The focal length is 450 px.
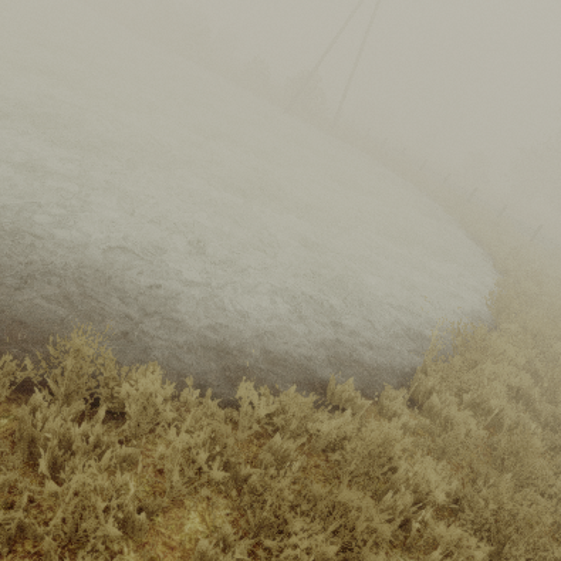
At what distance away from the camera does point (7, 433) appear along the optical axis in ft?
10.4

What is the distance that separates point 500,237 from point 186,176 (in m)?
14.1

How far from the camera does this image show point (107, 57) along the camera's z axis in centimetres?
2306

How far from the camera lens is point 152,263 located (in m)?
6.39

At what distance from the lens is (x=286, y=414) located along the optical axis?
407cm

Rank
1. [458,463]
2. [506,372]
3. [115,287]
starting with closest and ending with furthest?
[458,463], [115,287], [506,372]

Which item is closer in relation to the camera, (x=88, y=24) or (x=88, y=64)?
(x=88, y=64)

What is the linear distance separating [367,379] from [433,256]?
903 centimetres

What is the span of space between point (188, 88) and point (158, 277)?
70.1 feet

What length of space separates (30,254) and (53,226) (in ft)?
3.17

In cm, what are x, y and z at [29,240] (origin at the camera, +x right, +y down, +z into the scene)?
(-299, -44, 568)

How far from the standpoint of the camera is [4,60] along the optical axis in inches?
553

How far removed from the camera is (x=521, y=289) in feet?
40.7

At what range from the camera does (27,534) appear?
2578mm

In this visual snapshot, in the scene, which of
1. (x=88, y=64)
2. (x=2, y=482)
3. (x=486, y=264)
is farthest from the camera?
(x=88, y=64)

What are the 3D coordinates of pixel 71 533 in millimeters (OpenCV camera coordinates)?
(-1248, 1521, 2630)

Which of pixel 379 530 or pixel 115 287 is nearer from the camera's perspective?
pixel 379 530

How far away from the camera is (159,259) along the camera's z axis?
6600mm

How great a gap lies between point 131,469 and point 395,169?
28852 millimetres

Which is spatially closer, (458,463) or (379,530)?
(379,530)
